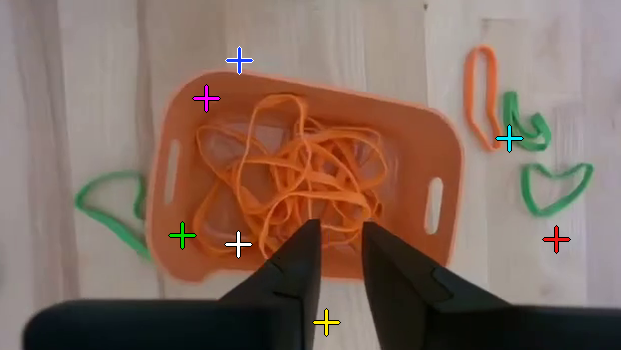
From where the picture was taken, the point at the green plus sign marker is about 6.8 in away.
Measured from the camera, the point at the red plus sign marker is 10.2 in away.
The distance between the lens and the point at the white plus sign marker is 7.8 in.
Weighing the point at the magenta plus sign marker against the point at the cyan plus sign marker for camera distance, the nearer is the point at the magenta plus sign marker.
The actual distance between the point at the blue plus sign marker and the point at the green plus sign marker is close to 4.5 in.
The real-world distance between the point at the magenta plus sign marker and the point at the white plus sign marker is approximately 3.5 in.
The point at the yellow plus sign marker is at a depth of 8.7 in.
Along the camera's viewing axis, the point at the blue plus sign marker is 8.2 in out.
